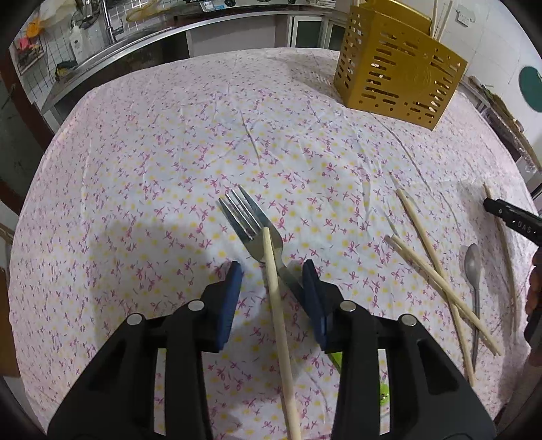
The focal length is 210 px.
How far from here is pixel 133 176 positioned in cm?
15.4

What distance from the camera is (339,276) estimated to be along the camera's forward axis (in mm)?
128

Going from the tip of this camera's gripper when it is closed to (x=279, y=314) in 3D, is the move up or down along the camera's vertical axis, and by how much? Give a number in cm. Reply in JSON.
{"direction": "down", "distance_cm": 2.2}

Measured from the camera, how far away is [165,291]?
116mm

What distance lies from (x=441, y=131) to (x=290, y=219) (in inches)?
11.75

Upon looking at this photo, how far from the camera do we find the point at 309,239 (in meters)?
0.139

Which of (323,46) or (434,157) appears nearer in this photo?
(434,157)

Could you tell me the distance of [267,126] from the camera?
0.612ft

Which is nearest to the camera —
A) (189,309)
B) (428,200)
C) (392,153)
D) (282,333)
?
(189,309)

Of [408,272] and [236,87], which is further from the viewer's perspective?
[236,87]

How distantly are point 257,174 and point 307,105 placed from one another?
115mm

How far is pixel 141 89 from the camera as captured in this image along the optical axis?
230 millimetres

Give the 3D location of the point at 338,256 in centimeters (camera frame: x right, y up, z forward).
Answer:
(4.6, -2.8, 13.4)

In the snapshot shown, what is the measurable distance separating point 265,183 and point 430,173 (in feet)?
0.596

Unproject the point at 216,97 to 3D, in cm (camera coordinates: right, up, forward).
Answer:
(-6.3, 13.6, 20.9)

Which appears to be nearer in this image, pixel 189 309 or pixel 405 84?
pixel 189 309

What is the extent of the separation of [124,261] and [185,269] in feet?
0.165

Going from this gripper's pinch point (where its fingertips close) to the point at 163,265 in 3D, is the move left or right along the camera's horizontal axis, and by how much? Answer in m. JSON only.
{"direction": "left", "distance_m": 0.071}

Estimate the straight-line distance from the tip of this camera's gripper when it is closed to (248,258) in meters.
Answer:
0.016

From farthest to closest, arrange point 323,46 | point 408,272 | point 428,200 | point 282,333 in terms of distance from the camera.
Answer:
point 323,46, point 428,200, point 408,272, point 282,333

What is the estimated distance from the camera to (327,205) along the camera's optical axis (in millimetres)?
151

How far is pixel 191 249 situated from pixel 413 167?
22.0 centimetres

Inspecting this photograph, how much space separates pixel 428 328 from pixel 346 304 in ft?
0.357

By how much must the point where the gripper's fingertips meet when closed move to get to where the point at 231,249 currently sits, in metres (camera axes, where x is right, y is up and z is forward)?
(-0.025, 0.013, 0.002)

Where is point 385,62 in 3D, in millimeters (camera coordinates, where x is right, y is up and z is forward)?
(125, 168, 156)

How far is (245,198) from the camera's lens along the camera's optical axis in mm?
150

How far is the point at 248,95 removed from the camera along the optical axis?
212mm
